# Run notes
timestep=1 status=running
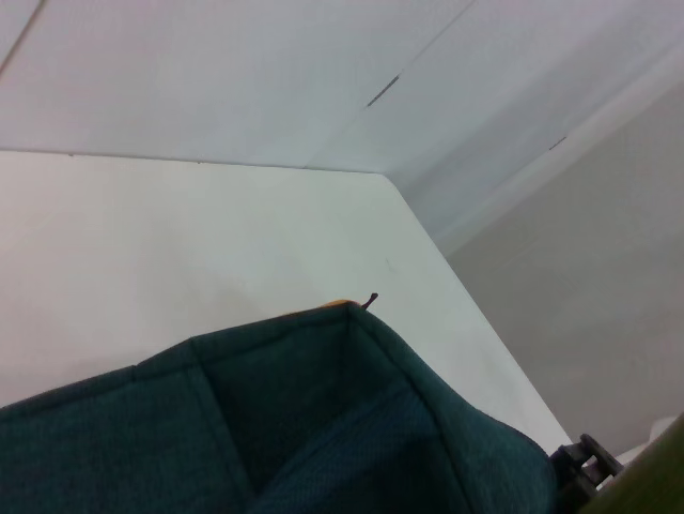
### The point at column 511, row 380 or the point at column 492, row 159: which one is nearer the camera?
point at column 511, row 380

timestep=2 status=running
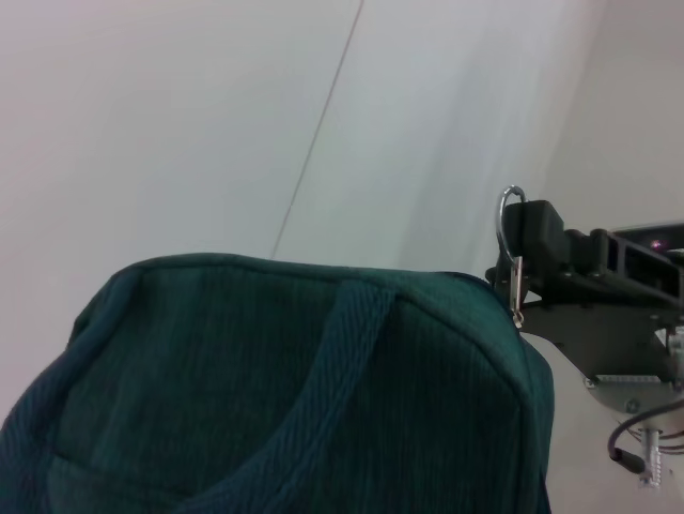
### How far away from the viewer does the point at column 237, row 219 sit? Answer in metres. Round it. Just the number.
0.62

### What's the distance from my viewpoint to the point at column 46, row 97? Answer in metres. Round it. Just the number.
0.41

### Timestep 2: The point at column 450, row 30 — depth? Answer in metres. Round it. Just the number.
0.86

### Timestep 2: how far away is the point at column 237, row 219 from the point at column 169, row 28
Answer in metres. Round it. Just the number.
0.19

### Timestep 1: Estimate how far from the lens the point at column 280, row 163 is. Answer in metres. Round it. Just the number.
0.69

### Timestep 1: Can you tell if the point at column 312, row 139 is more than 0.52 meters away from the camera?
Yes.

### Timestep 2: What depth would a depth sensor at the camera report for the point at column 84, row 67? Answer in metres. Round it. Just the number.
0.43

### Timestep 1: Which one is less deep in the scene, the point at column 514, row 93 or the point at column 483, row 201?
point at column 514, row 93

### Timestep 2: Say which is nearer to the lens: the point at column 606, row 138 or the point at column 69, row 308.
point at column 69, row 308

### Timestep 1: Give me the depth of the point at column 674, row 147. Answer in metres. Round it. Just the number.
1.39

